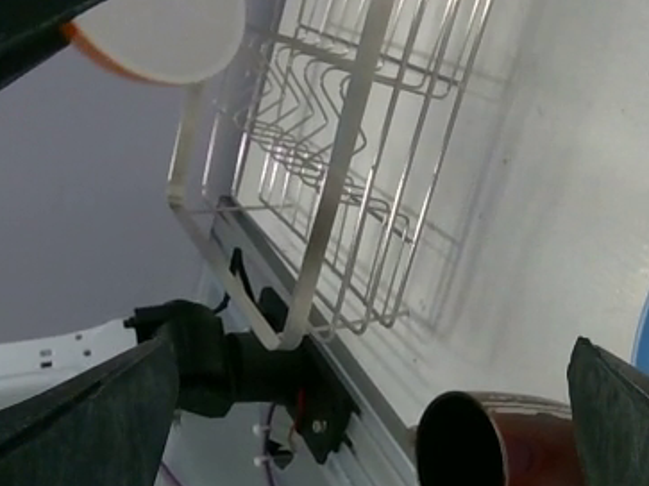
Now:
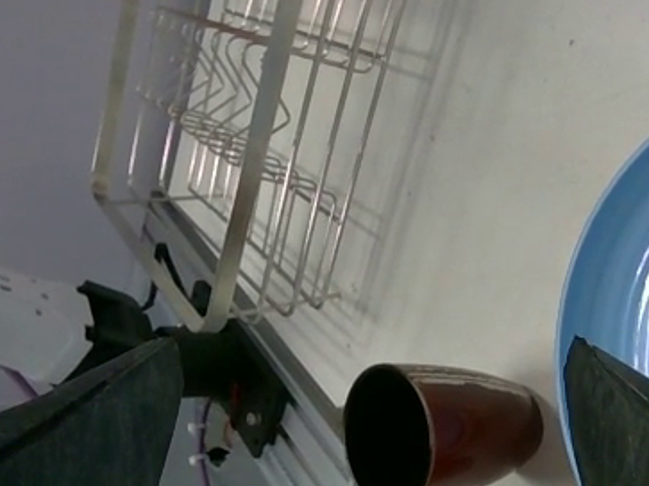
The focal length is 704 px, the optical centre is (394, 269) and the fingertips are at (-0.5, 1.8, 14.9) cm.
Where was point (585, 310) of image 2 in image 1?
out of view
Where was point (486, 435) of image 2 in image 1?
[555, 464]
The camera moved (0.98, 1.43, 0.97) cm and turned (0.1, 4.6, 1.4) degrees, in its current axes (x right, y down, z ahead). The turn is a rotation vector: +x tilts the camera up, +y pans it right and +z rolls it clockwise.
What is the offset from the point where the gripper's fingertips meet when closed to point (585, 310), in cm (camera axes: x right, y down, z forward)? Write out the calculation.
Same point in image 1: out of view, so can't triangulate
Depth by eye ≈ 30.5 cm
Right of the camera = (x − centre x) × depth / focal length = (585 − 394) × 30.5 / 704 = 8.3 cm
Down from the camera = (y − centre y) × depth / focal length = (310 − 269) × 30.5 / 704 = 1.8 cm
From the fingertips = (right, down, depth) − fingertips = (8.3, 1.8, 30.5) − (-0.5, 1.8, 14.9) = (8.8, 0.0, 15.6) cm
Is that point where the fingertips would close? no
